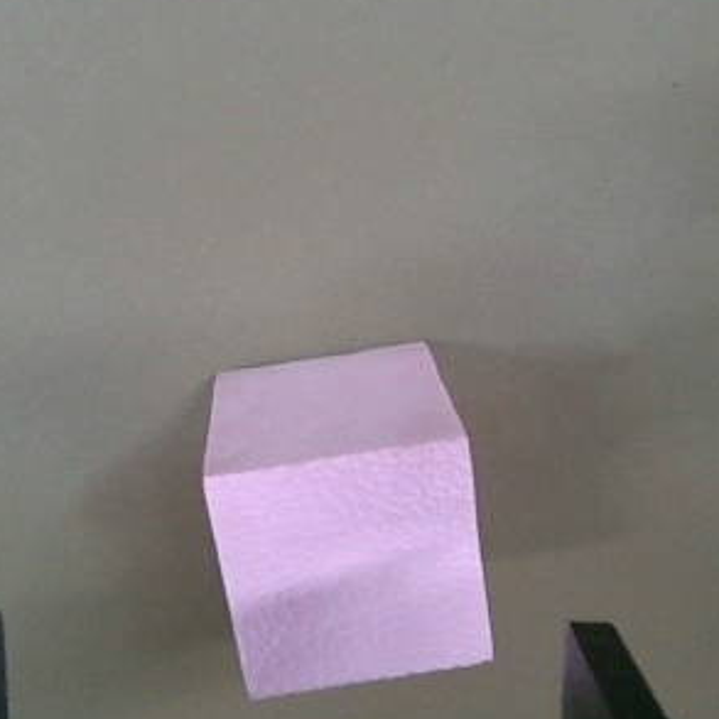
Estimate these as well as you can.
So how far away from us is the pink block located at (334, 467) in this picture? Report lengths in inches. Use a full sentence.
The distance from the camera to the pink block located at (334, 467) is 8.0 in.
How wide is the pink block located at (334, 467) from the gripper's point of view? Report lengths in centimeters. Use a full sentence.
The real-world width of the pink block located at (334, 467) is close to 5.6 cm.
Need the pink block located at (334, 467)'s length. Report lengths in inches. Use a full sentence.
The span of the pink block located at (334, 467) along its longest direction is 3.2 in.
